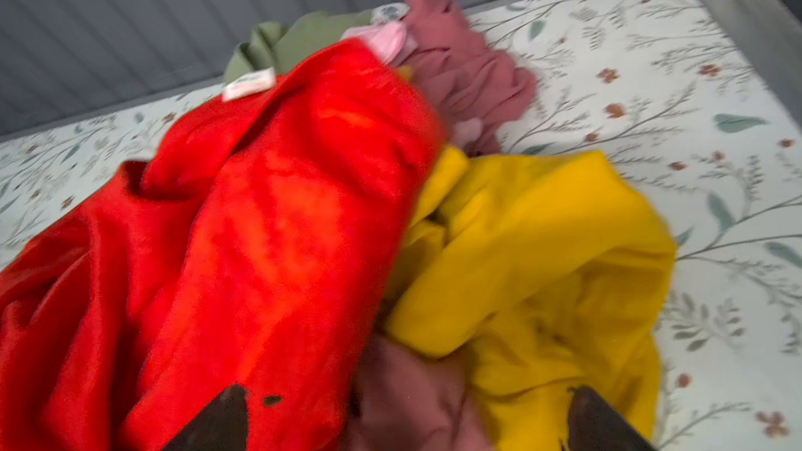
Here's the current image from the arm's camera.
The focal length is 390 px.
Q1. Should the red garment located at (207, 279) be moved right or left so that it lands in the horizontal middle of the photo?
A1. Right

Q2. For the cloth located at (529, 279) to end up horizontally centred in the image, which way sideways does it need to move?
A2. Left

